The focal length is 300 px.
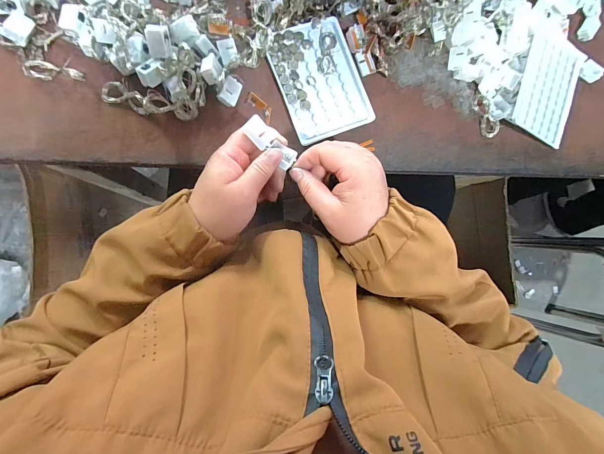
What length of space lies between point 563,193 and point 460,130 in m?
1.145

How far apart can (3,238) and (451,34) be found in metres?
1.043

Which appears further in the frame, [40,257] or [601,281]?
[601,281]

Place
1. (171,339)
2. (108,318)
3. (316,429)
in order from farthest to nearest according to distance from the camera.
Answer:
1. (108,318)
2. (171,339)
3. (316,429)

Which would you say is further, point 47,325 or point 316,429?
point 47,325

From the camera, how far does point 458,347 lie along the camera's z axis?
227 millimetres

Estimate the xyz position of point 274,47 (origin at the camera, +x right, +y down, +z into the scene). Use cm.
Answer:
(-3.1, -20.1, 34.1)

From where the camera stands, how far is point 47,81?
1.019ft

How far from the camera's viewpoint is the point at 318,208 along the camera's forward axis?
273mm

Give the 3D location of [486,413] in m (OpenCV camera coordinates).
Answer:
(0.113, 0.114, 0.187)

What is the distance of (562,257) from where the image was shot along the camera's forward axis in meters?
1.286

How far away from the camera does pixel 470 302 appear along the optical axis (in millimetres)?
296

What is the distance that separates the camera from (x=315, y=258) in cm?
26.7

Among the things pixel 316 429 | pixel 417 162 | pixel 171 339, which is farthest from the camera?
pixel 417 162

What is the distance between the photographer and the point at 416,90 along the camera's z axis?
38.0 centimetres

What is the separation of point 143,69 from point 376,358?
336mm

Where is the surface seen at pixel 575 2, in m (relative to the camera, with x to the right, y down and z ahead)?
(0.378, -0.310, 0.421)

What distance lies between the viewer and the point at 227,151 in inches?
10.49

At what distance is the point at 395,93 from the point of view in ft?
1.237

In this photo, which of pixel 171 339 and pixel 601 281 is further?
pixel 601 281

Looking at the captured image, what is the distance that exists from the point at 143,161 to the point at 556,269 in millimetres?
1570

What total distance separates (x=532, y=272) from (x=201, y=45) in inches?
57.11

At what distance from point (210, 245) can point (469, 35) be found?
1.284 ft
